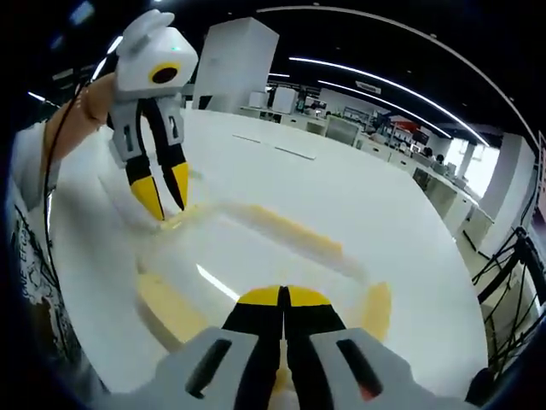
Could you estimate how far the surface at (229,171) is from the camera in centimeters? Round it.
The distance between the lens and the surface at (229,171) is 32 centimeters.

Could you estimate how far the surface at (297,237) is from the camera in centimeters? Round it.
The distance between the lens and the surface at (297,237) is 20 centimeters.

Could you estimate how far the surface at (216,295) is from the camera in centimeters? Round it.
The distance between the lens and the surface at (216,295) is 12 centimeters.

